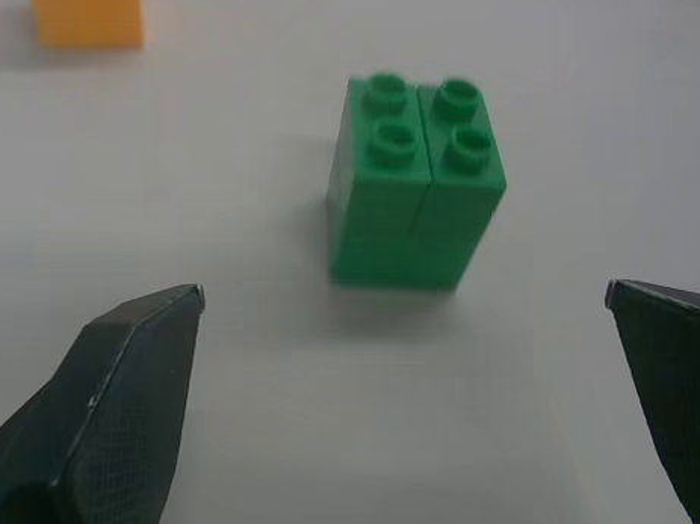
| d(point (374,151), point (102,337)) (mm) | 64 |
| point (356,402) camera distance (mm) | 119 |
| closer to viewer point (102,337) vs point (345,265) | point (102,337) |
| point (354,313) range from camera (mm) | 132 |
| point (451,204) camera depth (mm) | 118 |
